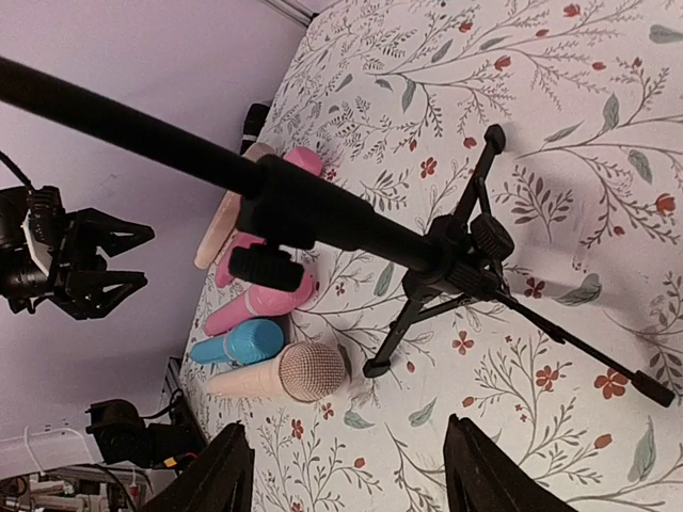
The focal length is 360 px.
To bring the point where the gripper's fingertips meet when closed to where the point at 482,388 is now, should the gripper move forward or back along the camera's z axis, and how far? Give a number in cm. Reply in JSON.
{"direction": "forward", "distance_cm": 9.5}

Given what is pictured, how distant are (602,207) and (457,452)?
155 mm

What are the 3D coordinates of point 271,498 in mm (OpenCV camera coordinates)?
(-70, 240, 297)

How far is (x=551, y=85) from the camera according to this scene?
0.656 feet

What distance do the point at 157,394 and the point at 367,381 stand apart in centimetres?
56.8

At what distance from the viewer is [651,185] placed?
0.460 ft

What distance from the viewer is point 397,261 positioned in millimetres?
133

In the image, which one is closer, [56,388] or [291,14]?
[56,388]

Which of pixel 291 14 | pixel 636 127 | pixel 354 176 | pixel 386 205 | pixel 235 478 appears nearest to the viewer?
pixel 235 478

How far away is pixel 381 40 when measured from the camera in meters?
0.378

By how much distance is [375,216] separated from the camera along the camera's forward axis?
11.8 centimetres

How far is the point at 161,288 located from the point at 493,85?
0.604m

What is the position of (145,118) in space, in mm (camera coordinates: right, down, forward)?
(-48, -33, 76)

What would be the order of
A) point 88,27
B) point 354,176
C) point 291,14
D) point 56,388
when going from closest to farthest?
point 354,176 → point 88,27 → point 56,388 → point 291,14

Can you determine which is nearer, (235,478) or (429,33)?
(235,478)

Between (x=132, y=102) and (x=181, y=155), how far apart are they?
577 millimetres

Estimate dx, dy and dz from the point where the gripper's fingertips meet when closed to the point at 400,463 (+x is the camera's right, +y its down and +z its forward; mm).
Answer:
(37, 86, 118)

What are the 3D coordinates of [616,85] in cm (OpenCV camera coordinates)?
(16.8, -10.3, 16.3)

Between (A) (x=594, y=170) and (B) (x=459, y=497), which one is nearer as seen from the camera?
(B) (x=459, y=497)

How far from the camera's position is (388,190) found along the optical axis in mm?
297

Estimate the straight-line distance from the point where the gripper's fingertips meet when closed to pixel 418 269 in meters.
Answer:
0.072

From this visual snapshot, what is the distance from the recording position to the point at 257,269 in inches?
3.89

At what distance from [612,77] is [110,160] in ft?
2.147

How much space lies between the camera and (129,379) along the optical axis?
588mm

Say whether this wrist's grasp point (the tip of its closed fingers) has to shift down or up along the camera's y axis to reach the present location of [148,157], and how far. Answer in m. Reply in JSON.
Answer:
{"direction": "up", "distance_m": 0.076}

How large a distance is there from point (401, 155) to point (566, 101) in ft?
0.470

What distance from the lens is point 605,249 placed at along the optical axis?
156 millimetres
